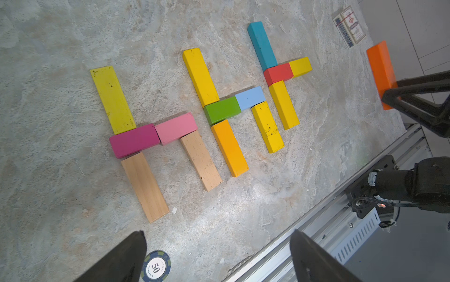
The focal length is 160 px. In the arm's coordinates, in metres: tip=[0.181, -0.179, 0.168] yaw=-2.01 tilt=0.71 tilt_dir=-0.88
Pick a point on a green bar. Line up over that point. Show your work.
Green bar: pixel (222, 110)
Where the gripper would land: (183, 199)
Offset right in the picture ~ 0.062 m
Offset up in the picture ~ 0.139 m
Picture right, in the arm's axes = (cos(yaw), sin(yaw)) = (cos(-2.01), sin(-2.01)) = (-0.425, -0.905)
Picture up, in the arm's axes = (-sin(yaw), cos(yaw)) = (0.905, -0.425)
Move = offset right * picture right + offset up * picture up = 0.062 * (-0.425, -0.905) + 0.139 * (0.905, -0.425) = (0.099, -0.115) m
New position = tip + move = (0.181, -0.179) + (0.099, -0.115) = (0.280, -0.294) m
Distance to move = sqrt(0.099**2 + (-0.115)**2) = 0.152 m
Already lined up (within 0.02 m)? 0.152 >= 0.02, so no
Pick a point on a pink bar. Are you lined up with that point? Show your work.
Pink bar: pixel (139, 138)
Where the gripper would land: (183, 199)
Offset right in the picture ~ -0.066 m
Offset up in the picture ~ 0.083 m
Picture right, in the arm's axes = (cos(yaw), sin(yaw)) = (cos(-2.01), sin(-2.01)) = (-0.425, -0.905)
Picture up, in the arm's axes = (-sin(yaw), cos(yaw)) = (0.905, -0.425)
Move = offset right * picture right + offset up * picture up = -0.066 * (-0.425, -0.905) + 0.083 * (0.905, -0.425) = (0.103, 0.024) m
New position = tip + move = (0.181, -0.179) + (0.103, 0.024) = (0.284, -0.155) m
Distance to move = sqrt(0.103**2 + 0.024**2) = 0.106 m
Lined up (within 0.02 m)? 0.106 >= 0.02, so no
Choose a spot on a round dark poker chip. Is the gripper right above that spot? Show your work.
Round dark poker chip: pixel (155, 270)
Where the gripper would land: (183, 199)
Offset right in the picture ~ -0.035 m
Offset up in the picture ~ -0.088 m
Picture right, in the arm's axes = (cos(yaw), sin(yaw)) = (cos(-2.01), sin(-2.01)) = (-0.425, -0.905)
Picture up, in the arm's axes = (-sin(yaw), cos(yaw)) = (0.905, -0.425)
Move = offset right * picture right + offset up * picture up = -0.035 * (-0.425, -0.905) + (-0.088) * (0.905, -0.425) = (-0.065, 0.069) m
New position = tip + move = (0.181, -0.179) + (-0.065, 0.069) = (0.116, -0.110) m
Distance to move = sqrt((-0.065)**2 + 0.069**2) = 0.095 m
Lined up (within 0.02 m)? 0.095 >= 0.02, so no
